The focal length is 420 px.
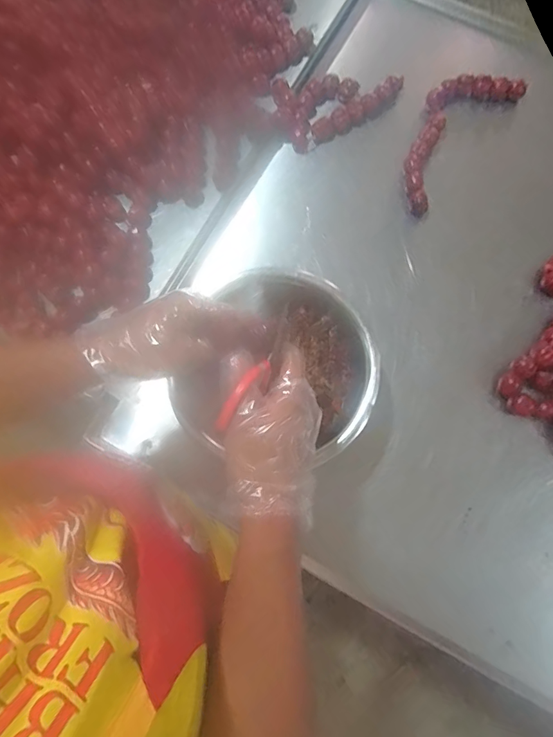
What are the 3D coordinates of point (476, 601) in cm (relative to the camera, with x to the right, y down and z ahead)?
(29.8, 34.7, 62.1)

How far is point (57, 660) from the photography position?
0.22 metres

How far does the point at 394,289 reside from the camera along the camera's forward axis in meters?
0.74

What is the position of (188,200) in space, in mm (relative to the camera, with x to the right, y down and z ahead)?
(-156, -299, 742)

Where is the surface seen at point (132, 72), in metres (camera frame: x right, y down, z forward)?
(-0.256, -0.523, 0.738)

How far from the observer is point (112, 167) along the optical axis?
70.7 cm

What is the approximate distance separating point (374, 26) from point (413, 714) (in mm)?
1879

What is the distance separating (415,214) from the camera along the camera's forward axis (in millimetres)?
756

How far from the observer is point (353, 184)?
2.528 ft

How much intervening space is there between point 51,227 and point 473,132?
772mm

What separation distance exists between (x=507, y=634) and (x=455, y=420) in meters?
0.32

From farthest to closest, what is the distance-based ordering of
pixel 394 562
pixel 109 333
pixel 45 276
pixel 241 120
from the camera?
1. pixel 241 120
2. pixel 45 276
3. pixel 394 562
4. pixel 109 333

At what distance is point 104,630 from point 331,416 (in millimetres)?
439

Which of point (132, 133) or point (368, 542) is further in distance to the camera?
point (132, 133)

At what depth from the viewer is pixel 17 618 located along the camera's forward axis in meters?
0.22

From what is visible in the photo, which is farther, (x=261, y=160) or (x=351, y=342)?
(x=261, y=160)

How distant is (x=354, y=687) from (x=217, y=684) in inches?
49.47

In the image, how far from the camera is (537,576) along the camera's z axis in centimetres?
62.1

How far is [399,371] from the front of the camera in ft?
2.30

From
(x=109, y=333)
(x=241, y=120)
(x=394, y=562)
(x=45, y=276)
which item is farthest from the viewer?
(x=241, y=120)

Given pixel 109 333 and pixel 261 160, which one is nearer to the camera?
pixel 109 333

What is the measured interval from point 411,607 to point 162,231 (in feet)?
2.35

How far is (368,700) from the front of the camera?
133.4 centimetres
